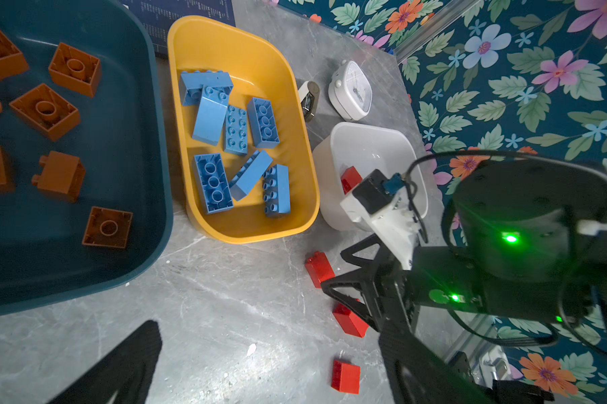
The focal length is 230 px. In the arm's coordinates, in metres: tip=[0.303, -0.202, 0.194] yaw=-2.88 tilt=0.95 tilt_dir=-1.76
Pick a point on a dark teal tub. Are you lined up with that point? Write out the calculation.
Dark teal tub: pixel (28, 264)
Spot straight below the gripper: (189, 306)
Gap right in the picture ≈ -0.132 m
Gap up in the picture ≈ 0.034 m
Picture right, in the arm's axes = (cos(yaw), sin(yaw)) = (cos(-2.88), sin(-2.88)) = (-0.966, -0.259)
Picture up, in the arm's axes = (-sin(yaw), cos(yaw)) = (0.259, -0.966)
Move = gap right × picture right + gap up × picture up = -0.132 × (-0.966, -0.259) + 0.034 × (0.259, -0.966) = (0.136, 0.001) m
Goal = tip + move = (0.303, -0.202) + (0.136, 0.001) = (0.439, -0.201) m
Distance to move = √(0.136² + 0.001²) = 0.136 m
Lined up (within 0.02 m)? 0.136 ≥ 0.02, so no
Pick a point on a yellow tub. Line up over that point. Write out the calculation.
Yellow tub: pixel (208, 45)
Spot straight below the gripper: (189, 306)
Gap right in the picture ≈ -0.022 m (measured parallel to the ground, though from here the point appears right of the landing spot)
Gap up in the picture ≈ 0.284 m
Picture right, in the arm's axes = (cos(yaw), sin(yaw)) = (cos(-2.88), sin(-2.88)) = (-0.966, -0.259)
Picture up, in the arm's axes = (-sin(yaw), cos(yaw)) = (0.259, -0.966)
Move = gap right × picture right + gap up × picture up = -0.022 × (-0.966, -0.259) + 0.284 × (0.259, -0.966) = (0.095, -0.269) m
Goal = tip + move = (0.303, -0.202) + (0.095, -0.269) = (0.398, -0.471) m
Distance to move = √(0.095² + (-0.269)²) = 0.285 m
Lined up before the move (within 0.02 m)? 0.285 ≥ 0.02, so no
